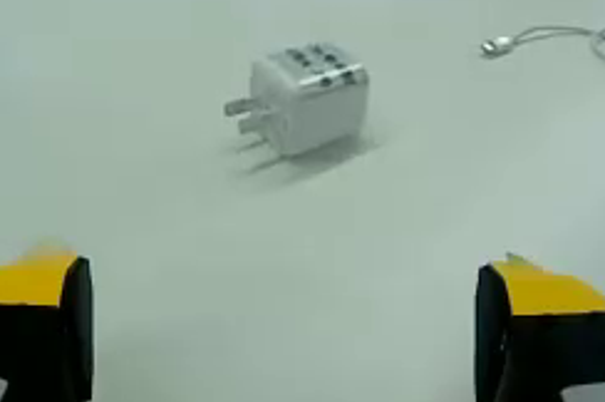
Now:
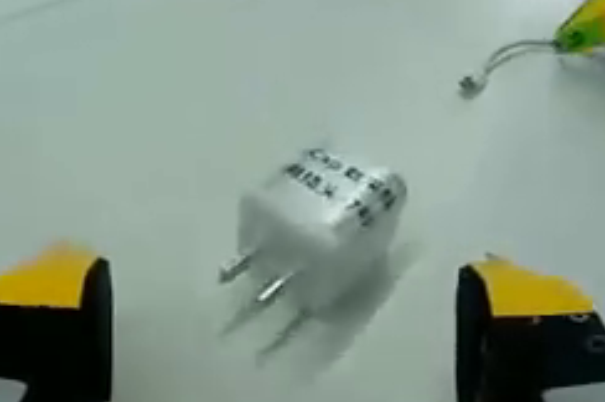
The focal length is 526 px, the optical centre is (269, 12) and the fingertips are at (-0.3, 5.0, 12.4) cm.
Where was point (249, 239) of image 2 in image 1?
[252, 95]
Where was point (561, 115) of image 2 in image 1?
[581, 93]
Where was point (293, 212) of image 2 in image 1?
[281, 75]
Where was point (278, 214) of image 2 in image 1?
[271, 75]
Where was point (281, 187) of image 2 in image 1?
[281, 61]
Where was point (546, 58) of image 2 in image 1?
[578, 43]
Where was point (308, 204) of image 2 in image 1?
[294, 73]
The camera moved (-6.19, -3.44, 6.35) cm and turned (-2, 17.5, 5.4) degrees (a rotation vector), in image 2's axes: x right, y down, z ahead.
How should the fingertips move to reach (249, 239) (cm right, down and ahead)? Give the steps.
Same point in image 1: (252, 95)
Lens distortion: large, but it has little effect on this depth
With the camera's turn undone = (252, 95) rotated by (2, -17.5, -5.4) degrees = (93, 89)
Parallax in x = 93 - 249 = -156 px
Pixels from centre = 93 - 269 = -176 px
Depth = (focal length · move right - pixels from centre · move ahead) / parallax = (526 · (-6.19) - (-176) · 6.35) / (-156) = (-3255.94 - (-1117.6)) / (-156) = -2138.34 / (-156) = 13.7 cm
Right of the camera ≈ -0.6 cm
Down from the camera ≈ 6.3 cm
From the fingertips = (right, down, depth) - fingertips = (-0.6, 6.3, 13.7) - (-0.3, 5.0, 12.4) = (-0.3, 1.3, 1.3) cm
Would the fingertips close on that exact spot? maybe
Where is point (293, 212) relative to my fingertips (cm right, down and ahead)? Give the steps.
Same point in image 1: (281, 75)
Lens distortion: small
With the camera's turn undone = (281, 75) rotated by (2, -17.5, -5.4) degrees = (122, 65)
Parallax in x = 122 - 293 = -171 px
Pixels from centre = 122 - 269 = -147 px
Depth = (focal length · move right - pixels from centre · move ahead) / parallax = (526 · (-6.19) - (-147) · 6.35) / (-171) = (-3255.94 - (-933.45)) / (-171) = -2322.49 / (-171) = 13.6 cm
Right of the camera ≈ 0.7 cm
Down from the camera ≈ 5.4 cm
From the fingertips = (right, down, depth) - fingertips = (0.7, 5.4, 13.6) - (-0.3, 5.0, 12.4) = (1.0, 0.4, 1.2) cm
Would the fingertips close on that exact spot? maybe
